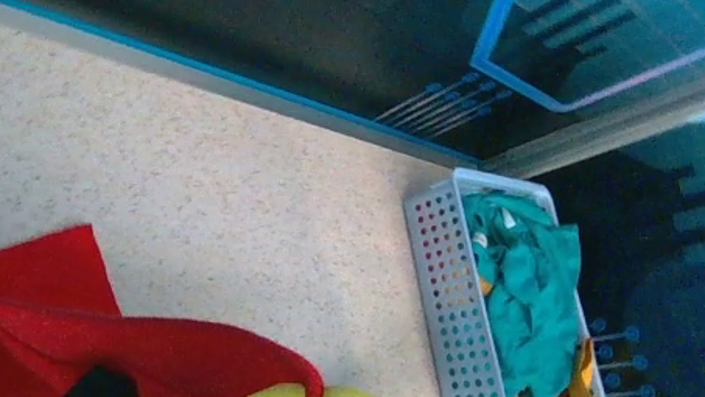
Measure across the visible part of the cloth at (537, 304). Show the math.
Real span ≈ 24.8 cm
Edges: (515, 196), (556, 395)
Apparent span = √((556 − 515)² + (395 − 196)²) = 203 px
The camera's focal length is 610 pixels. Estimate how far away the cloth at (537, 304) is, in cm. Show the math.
Distance from the camera = focal length × real span / apparent span = 610 × 24.8 / 203 = 74.5 cm
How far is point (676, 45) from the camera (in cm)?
67.4
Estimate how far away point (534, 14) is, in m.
0.593
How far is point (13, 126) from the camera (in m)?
0.439
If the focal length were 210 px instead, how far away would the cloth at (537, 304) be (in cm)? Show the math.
Distance from the camera = focal length × real span / apparent span = 210 × 24.8 / 203 = 25.7 cm
